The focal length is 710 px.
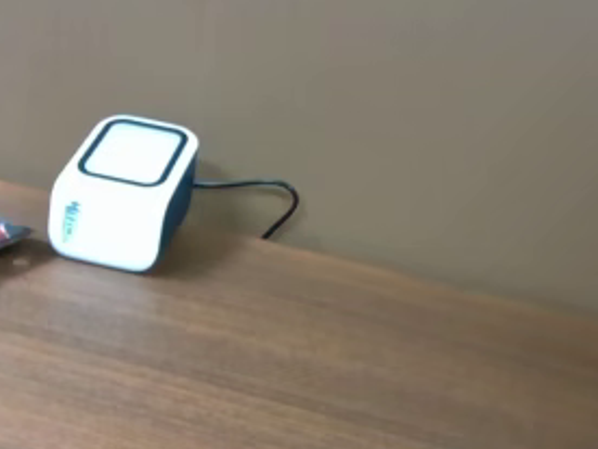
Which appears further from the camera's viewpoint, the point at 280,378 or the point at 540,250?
the point at 540,250

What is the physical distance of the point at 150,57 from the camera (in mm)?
633

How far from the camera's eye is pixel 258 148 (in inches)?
25.39

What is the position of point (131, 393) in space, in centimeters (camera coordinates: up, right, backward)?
(-10.0, -9.9, -41.3)

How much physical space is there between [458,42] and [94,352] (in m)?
0.372

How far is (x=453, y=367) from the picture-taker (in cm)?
49.6

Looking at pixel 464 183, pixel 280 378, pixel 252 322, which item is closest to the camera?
pixel 280 378

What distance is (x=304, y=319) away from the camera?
0.525 meters

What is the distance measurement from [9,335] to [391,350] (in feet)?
0.846

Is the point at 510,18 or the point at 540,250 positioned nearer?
the point at 510,18

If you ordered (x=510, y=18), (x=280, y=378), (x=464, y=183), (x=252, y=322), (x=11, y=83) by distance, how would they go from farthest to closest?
1. (x=11, y=83)
2. (x=464, y=183)
3. (x=510, y=18)
4. (x=252, y=322)
5. (x=280, y=378)

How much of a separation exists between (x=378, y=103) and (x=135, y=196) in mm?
221

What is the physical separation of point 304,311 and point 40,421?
220 mm

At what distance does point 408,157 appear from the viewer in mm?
621

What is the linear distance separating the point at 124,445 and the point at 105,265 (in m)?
0.211

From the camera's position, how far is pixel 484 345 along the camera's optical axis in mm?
534

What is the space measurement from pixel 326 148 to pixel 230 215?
114mm

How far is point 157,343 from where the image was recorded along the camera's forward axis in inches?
18.34

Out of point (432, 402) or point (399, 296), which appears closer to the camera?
point (432, 402)

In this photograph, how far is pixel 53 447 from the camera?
0.360 meters

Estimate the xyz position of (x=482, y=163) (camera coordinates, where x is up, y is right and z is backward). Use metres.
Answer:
(0.052, 0.160, -0.611)

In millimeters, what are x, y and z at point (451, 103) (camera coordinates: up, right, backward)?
(102, 129, -597)

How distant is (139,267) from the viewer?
548mm
